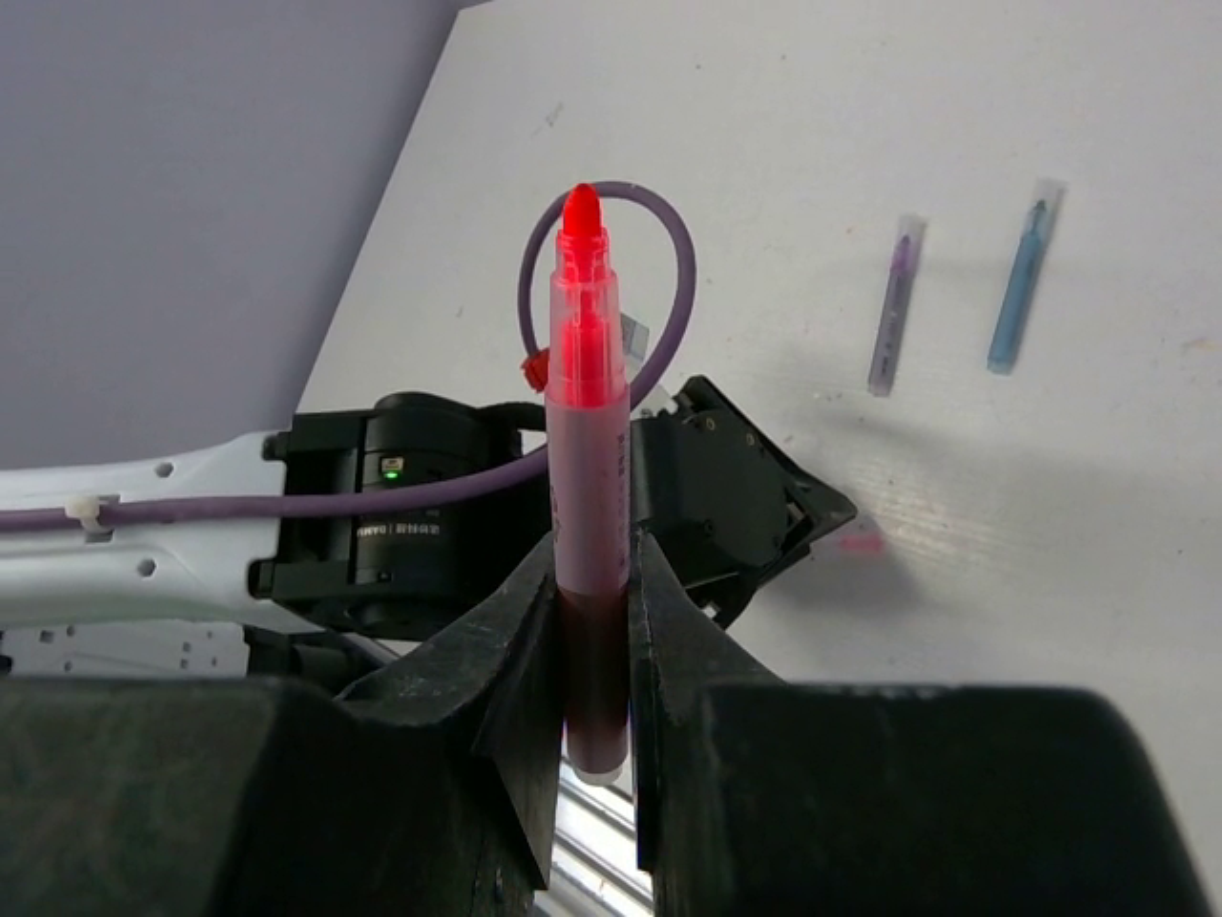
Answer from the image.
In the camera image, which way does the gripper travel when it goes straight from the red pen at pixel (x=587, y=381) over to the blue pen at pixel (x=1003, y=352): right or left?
right

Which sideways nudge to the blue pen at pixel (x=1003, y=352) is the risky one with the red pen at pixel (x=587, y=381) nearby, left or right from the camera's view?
left

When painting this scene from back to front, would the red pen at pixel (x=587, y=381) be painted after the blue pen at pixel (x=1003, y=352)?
yes

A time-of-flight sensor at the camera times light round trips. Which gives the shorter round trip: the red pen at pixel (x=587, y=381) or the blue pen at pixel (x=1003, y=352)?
the red pen

